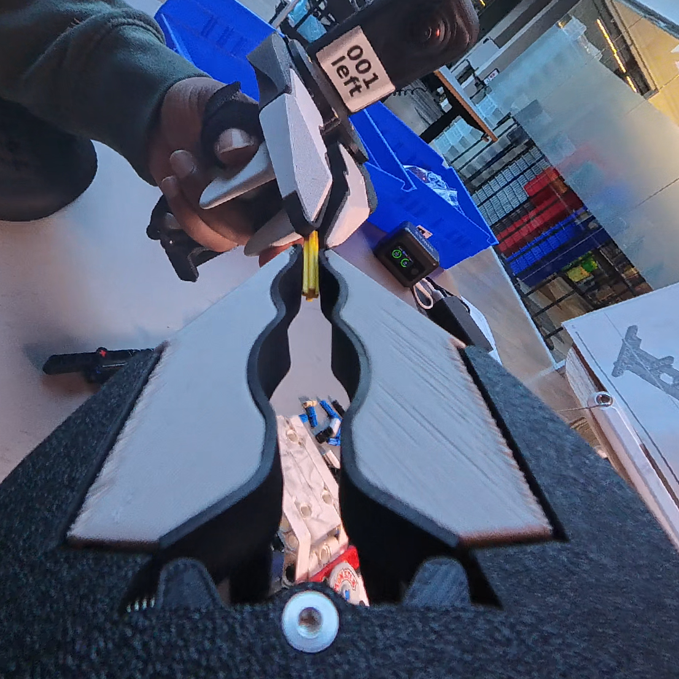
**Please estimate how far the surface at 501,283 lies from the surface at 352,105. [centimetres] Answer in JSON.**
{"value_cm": 453.3}

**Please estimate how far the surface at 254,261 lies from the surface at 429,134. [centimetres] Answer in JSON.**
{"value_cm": 343.5}

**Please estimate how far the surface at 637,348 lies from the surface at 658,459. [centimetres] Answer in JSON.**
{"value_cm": 10.1}

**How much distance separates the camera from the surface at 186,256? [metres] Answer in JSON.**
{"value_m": 0.279}

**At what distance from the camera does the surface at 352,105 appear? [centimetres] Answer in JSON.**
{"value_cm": 27.8}

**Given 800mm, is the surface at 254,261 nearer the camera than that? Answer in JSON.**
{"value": true}

